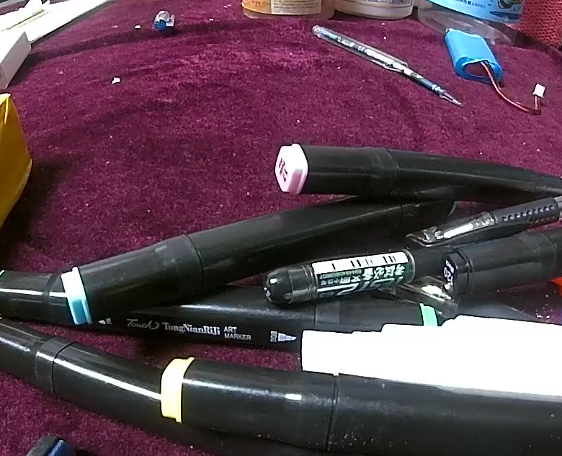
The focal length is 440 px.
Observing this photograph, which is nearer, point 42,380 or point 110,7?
point 42,380

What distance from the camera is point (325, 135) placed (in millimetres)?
211

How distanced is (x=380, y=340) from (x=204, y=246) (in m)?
0.053

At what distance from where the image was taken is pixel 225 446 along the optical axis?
0.292ft

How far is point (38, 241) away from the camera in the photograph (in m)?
0.157

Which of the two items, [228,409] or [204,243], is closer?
[228,409]

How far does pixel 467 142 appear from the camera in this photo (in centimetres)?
21.6

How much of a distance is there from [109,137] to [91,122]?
0.080 feet

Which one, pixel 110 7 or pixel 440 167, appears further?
pixel 110 7

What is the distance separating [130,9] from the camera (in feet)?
1.284

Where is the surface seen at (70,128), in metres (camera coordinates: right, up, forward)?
(-0.112, 0.058, 0.219)

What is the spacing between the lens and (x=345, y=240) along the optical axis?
0.136m

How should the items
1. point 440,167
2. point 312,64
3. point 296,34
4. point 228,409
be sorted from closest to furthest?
point 228,409, point 440,167, point 312,64, point 296,34

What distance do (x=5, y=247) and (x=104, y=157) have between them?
0.212ft

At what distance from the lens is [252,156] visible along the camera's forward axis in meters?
0.196

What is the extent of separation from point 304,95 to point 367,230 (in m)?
0.128

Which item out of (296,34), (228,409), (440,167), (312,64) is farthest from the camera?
(296,34)

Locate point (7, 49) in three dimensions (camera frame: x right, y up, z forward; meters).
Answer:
(-0.201, 0.147, 0.274)

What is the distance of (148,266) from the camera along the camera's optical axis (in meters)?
0.115

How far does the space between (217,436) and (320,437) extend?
0.076 ft

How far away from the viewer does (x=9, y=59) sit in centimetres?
27.4

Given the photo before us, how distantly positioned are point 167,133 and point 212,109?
0.030 metres

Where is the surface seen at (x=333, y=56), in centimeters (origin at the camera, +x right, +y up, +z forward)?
(3.6, 11.8, 28.8)
